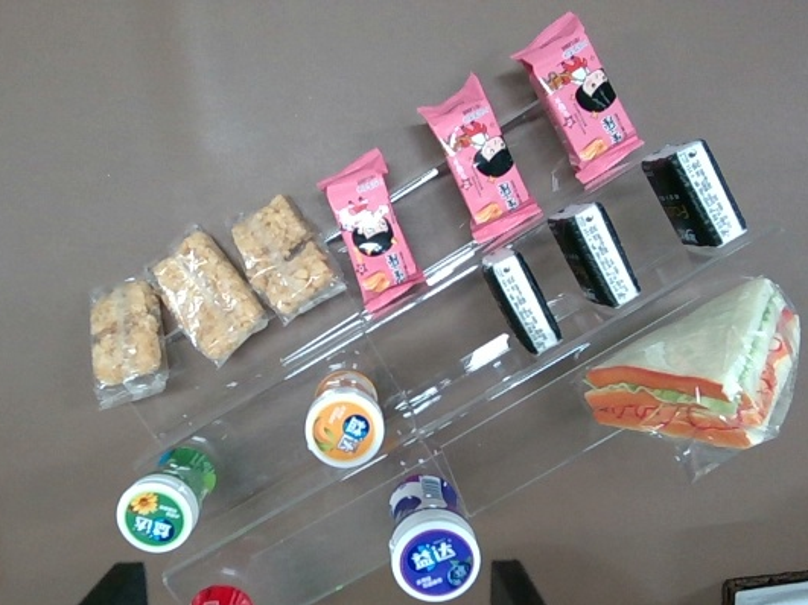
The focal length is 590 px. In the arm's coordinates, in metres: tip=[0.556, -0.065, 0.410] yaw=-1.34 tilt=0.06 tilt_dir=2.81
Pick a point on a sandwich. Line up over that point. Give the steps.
Sandwich: at (705, 379)
Spot straight below the gripper: (366, 344)
Error right in the picture: about 0.197 m
Error up in the picture: about 0.010 m, after correcting for the viewing angle (in raw pixels, the point is below the landing spot)
Picture right, in the arm's axes = (cos(yaw), sin(yaw)) = (cos(-1.34), sin(-1.34)) = (0.229, -0.973)
Picture up, in the arm's axes = (-sin(yaw), cos(yaw)) = (0.973, 0.229)
Move = error right * picture right + error up * picture up = 0.197 * (0.229, -0.973) + 0.010 * (0.973, 0.229) = (0.055, -0.189) m
New position = tip + move = (0.556, -0.065) + (0.055, -0.189) = (0.611, -0.254) m
Distance to move = sqrt(0.055^2 + (-0.189)^2) = 0.197 m
Lined up to begin with (within 0.02 m)? 0.197 >= 0.02, so no
